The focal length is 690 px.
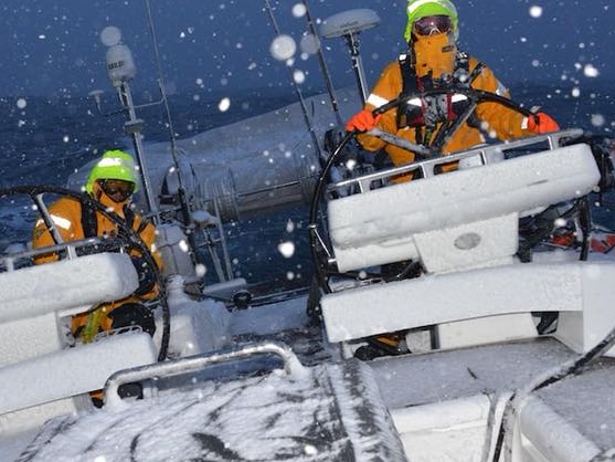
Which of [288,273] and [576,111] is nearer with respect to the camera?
[288,273]

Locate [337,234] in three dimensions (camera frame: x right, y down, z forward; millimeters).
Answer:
(110, 14, 2573)

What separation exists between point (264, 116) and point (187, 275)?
5.28m

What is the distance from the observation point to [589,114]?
28.0 metres

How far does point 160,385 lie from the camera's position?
11.6ft

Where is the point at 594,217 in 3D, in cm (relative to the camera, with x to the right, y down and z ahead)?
(513, -25, 1252)

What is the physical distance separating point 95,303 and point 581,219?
81.7 inches

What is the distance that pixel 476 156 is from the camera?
2609 millimetres

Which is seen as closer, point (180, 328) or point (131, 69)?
point (180, 328)

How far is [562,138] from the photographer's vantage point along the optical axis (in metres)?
2.69

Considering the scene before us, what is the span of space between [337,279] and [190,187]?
4.63 meters

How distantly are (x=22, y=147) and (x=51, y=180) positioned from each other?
865cm

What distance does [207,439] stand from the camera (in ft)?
4.38

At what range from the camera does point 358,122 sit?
119 inches

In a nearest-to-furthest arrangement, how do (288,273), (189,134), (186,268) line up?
(186,268) < (288,273) < (189,134)

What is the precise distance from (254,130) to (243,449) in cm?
876

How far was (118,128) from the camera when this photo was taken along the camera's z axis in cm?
3140

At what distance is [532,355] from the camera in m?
2.63

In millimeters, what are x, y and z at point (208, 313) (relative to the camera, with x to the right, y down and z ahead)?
(-603, 498, 4198)

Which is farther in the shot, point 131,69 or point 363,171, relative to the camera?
point 131,69

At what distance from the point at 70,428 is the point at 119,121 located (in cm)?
3737

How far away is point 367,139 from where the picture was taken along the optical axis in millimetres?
3549

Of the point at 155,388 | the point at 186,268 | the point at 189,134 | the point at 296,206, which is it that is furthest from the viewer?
the point at 189,134
